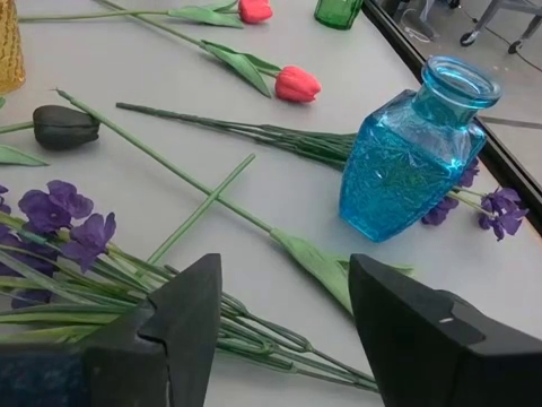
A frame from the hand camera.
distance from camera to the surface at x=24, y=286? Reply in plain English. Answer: The estimated depth of the surface at x=24, y=286 from the camera is 170 millimetres.
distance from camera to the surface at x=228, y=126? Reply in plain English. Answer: The estimated depth of the surface at x=228, y=126 from the camera is 328 millimetres.
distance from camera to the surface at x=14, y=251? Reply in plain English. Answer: The estimated depth of the surface at x=14, y=251 from the camera is 173 millimetres.
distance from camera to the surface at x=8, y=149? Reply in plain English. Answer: The estimated depth of the surface at x=8, y=149 from the camera is 242 millimetres.
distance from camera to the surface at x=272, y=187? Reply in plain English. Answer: The estimated depth of the surface at x=272, y=187 from the camera is 295 millimetres.
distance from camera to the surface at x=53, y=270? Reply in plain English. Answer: The estimated depth of the surface at x=53, y=270 from the camera is 177 millimetres.
